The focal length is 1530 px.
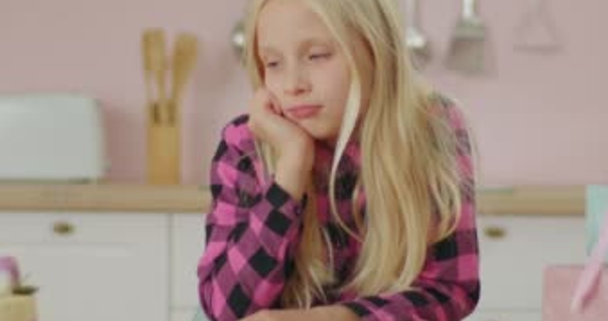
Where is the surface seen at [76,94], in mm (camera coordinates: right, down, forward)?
(-480, -140, 3229)

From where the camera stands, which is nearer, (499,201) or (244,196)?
(244,196)

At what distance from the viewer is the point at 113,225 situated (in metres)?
2.90

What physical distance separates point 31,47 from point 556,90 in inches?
45.5

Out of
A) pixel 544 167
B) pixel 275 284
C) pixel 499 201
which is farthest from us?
pixel 544 167

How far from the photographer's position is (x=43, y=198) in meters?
2.89

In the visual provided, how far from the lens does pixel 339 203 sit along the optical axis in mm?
1687

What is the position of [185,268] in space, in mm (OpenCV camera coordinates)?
(-222, 202, 2882)

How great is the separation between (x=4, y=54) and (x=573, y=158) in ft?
4.16

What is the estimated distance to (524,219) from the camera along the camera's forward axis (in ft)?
9.30

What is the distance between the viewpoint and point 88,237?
9.54ft

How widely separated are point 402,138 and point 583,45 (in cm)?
179

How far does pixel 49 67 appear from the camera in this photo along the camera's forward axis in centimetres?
336

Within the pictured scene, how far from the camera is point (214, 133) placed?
10.9ft

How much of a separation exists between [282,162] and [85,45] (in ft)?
5.98

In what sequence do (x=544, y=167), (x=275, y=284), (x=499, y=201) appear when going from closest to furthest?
(x=275, y=284) → (x=499, y=201) → (x=544, y=167)

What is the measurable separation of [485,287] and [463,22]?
70 cm

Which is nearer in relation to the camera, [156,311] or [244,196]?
[244,196]

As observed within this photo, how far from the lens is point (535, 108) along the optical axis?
3329 mm

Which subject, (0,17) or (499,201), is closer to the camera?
(499,201)

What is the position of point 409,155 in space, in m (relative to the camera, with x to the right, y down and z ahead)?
(0.11, -0.01, 1.62)

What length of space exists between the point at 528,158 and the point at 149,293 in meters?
0.92

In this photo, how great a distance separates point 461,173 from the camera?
5.51ft
